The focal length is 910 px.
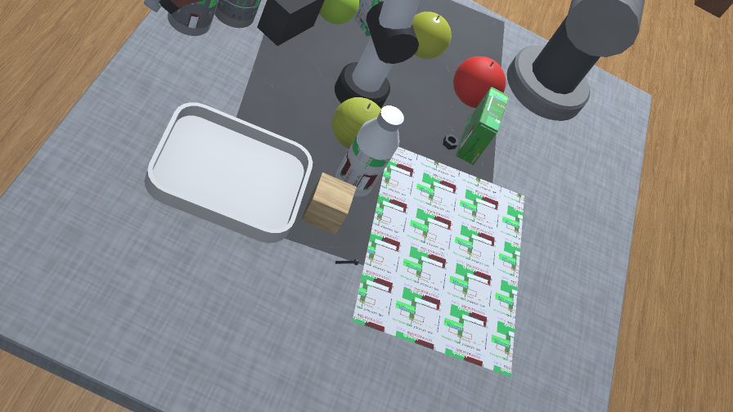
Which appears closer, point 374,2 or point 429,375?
point 429,375

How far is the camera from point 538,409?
3.611 feet

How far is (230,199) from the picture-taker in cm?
111.1

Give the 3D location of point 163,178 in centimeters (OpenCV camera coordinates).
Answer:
(-24.4, -3.3, 109.4)

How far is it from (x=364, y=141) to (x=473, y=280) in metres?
0.234

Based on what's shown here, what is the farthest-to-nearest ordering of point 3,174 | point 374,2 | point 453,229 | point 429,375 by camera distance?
point 3,174 > point 374,2 > point 453,229 > point 429,375

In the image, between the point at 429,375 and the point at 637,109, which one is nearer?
the point at 429,375

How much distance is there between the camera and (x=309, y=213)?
112.3 centimetres

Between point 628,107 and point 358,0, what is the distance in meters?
0.497

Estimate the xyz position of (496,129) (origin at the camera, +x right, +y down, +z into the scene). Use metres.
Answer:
(0.177, -0.104, 1.242)

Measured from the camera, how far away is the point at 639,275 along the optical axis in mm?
2195

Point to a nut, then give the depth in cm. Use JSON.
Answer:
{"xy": [447, 141], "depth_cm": 129.5}

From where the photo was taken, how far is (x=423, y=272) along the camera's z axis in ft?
3.796

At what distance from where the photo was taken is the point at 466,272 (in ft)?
3.880

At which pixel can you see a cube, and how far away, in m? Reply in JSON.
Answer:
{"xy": [329, 203], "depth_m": 1.106}

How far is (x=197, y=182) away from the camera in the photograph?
110.8 centimetres

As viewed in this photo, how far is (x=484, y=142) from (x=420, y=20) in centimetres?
22.3

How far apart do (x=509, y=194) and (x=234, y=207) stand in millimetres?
408

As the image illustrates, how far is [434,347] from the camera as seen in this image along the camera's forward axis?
109.8 cm

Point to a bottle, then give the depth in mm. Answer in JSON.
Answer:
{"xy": [371, 150], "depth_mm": 1118}
